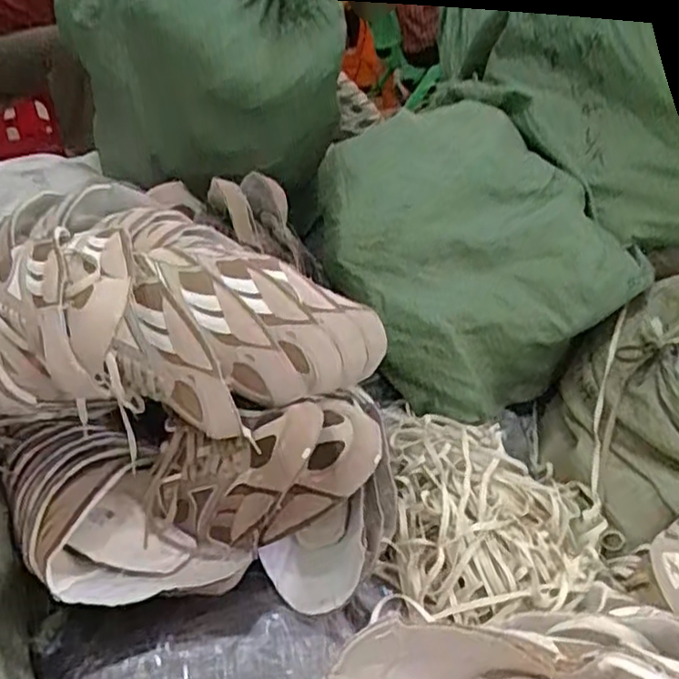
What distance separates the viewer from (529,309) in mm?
1027

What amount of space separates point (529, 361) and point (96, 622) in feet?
2.27

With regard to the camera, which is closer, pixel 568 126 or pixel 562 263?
pixel 562 263

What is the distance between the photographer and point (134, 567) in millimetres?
723

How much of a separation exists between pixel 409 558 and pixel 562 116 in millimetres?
873

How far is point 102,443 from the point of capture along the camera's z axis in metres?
0.79

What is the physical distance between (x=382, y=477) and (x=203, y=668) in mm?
277

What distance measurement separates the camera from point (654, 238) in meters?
1.24

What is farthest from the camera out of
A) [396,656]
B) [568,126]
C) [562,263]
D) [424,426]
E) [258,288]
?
[568,126]

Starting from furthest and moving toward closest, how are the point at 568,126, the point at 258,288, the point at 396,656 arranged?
the point at 568,126
the point at 258,288
the point at 396,656

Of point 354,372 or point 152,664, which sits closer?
point 152,664

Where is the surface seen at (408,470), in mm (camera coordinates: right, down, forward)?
(86, 163, 867)

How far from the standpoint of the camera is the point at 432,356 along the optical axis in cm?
98.9

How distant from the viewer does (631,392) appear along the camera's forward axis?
1.01 meters

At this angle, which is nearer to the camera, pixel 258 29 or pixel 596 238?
pixel 596 238

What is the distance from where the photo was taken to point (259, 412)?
2.388 feet

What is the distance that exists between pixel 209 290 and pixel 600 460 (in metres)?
0.60

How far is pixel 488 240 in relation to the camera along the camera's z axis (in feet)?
3.42

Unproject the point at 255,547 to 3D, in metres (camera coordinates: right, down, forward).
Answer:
(-0.088, 0.217, 0.726)

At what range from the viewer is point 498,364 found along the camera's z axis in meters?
1.04

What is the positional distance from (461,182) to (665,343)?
1.266 ft

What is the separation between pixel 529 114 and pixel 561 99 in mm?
78

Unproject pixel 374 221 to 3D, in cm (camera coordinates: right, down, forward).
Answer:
(5.2, -17.5, 103.1)
